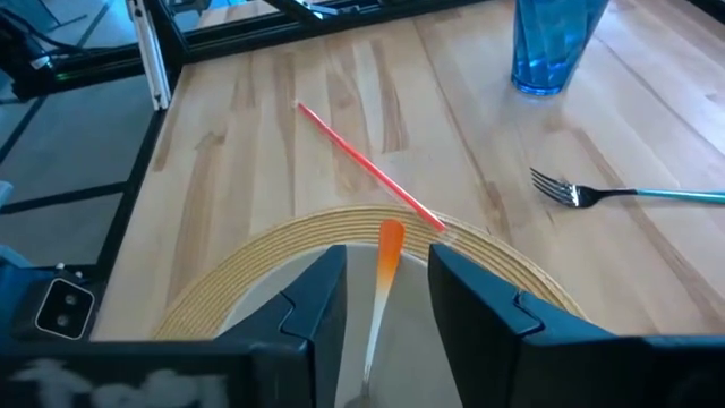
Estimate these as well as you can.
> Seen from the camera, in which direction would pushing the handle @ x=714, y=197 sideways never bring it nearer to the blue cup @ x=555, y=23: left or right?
Right
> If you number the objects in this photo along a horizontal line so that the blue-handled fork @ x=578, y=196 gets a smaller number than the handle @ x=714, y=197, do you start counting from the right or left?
Left
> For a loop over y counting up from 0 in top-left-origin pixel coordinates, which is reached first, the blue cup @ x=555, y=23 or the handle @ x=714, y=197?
The blue cup
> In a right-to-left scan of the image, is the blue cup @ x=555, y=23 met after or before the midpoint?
Before
